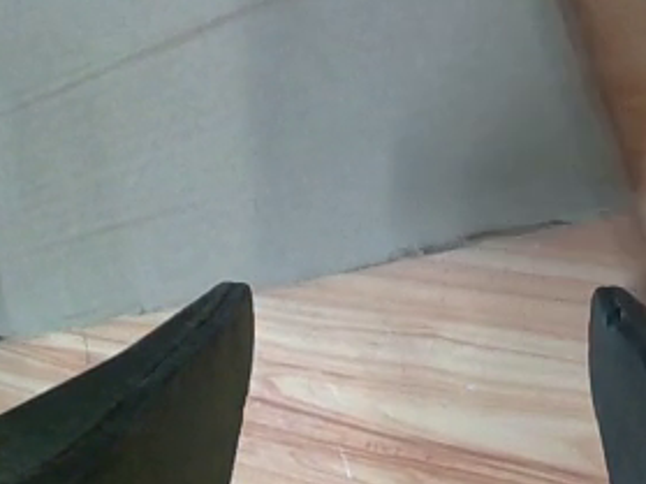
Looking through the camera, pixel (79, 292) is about 24 centimeters away.
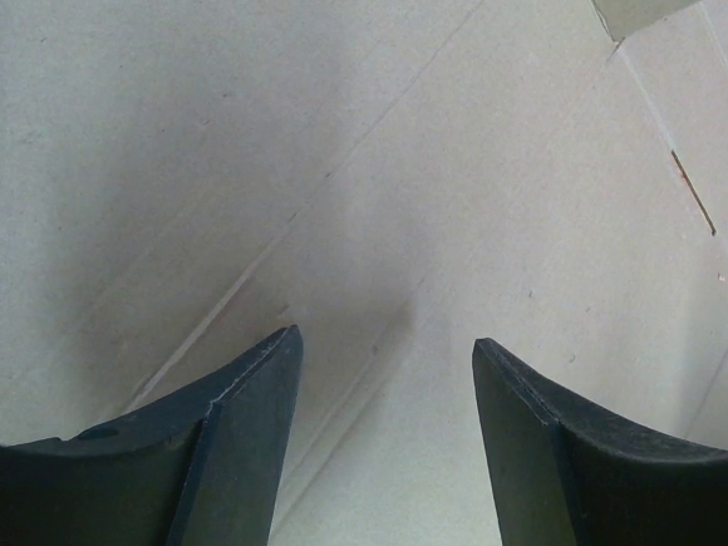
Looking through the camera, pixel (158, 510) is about 6 centimeters away.
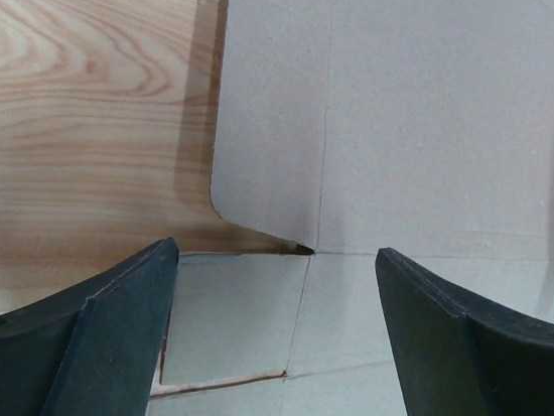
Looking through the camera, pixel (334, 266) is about 19 centimeters away.
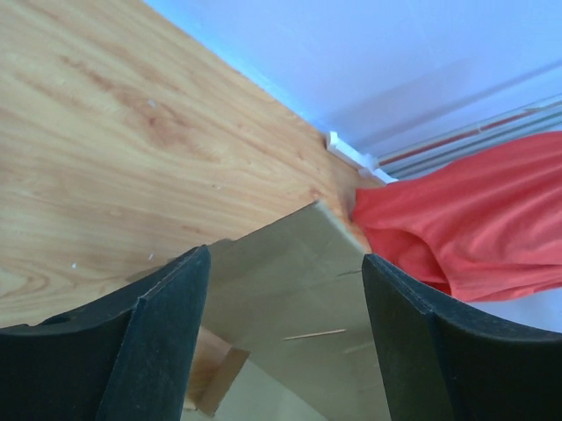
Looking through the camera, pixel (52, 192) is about 25 centimeters away.
